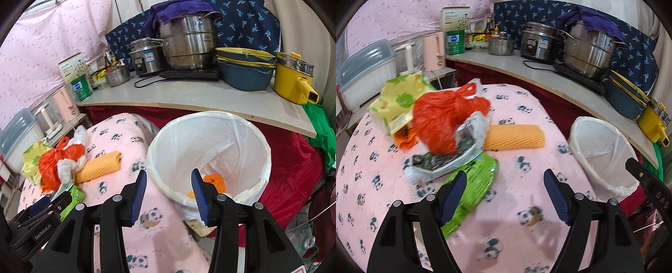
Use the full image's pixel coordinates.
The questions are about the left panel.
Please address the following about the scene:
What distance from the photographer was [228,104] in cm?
32.4

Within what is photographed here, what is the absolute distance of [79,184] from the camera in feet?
0.85

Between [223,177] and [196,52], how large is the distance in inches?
19.59

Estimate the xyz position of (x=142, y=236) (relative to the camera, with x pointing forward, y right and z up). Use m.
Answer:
(0.153, -0.039, -0.142)

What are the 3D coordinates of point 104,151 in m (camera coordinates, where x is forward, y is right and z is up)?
(0.324, -0.174, -0.030)

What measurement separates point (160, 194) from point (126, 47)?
1269 millimetres

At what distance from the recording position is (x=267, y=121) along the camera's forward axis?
25.3 cm

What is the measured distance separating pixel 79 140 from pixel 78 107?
62.9cm

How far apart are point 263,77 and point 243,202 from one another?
40.2cm

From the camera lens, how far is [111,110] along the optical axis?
0.64 meters

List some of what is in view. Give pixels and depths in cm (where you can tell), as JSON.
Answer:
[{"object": "yellow pot", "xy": [294, 82]}, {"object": "counter", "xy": [189, 99], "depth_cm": 38.5}, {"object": "rice cooker", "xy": [145, 56], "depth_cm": 64.2}, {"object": "white-lined trash bin", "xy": [210, 147], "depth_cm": 38.9}]

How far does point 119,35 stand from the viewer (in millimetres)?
832

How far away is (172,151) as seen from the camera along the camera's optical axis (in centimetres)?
34.9

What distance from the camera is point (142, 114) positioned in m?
0.52

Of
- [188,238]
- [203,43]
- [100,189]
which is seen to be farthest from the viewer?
[203,43]

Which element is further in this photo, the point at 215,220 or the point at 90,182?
the point at 90,182

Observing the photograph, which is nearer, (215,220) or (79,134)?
(215,220)

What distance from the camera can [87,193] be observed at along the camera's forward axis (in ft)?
0.77
